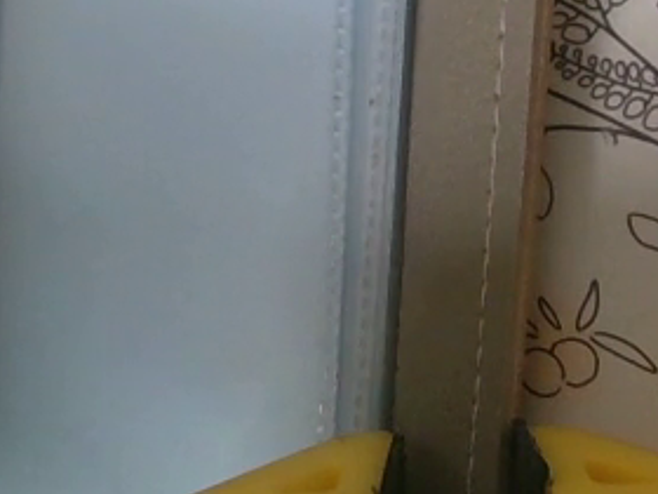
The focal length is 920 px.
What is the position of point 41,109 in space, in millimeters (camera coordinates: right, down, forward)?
(-35, -17, 115)

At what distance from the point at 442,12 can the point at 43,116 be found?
5.3cm

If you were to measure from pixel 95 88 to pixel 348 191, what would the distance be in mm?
36

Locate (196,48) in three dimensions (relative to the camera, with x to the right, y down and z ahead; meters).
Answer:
(-0.014, -0.022, 0.101)

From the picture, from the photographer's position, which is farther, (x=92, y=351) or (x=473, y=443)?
(x=92, y=351)

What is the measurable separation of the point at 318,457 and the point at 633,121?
4.3cm

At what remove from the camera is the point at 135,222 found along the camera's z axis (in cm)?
10.9

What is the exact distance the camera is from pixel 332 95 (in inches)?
3.66

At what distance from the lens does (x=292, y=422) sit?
3.97 inches

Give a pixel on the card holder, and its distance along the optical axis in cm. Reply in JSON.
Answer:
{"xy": [480, 147], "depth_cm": 8.8}

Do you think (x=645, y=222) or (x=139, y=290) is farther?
(x=139, y=290)

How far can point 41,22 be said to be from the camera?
4.48 inches

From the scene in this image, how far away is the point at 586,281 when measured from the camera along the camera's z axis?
9.0cm

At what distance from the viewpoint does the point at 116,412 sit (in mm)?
113

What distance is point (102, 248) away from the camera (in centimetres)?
11.2

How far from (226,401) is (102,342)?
0.060 feet

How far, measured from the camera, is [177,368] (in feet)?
0.35
